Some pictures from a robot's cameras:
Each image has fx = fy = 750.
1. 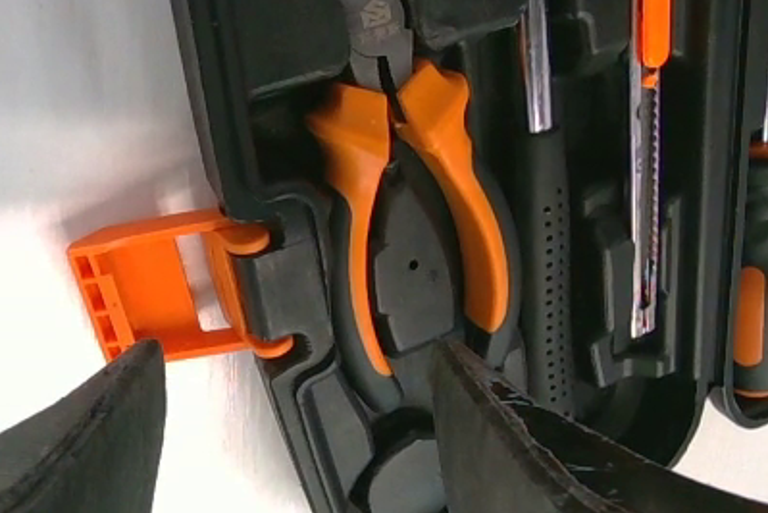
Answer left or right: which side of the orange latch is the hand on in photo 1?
right
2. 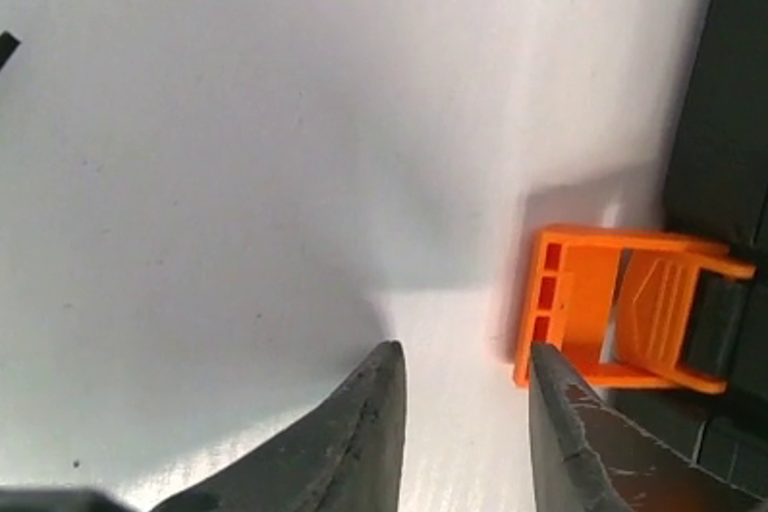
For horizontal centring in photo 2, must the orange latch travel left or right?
left
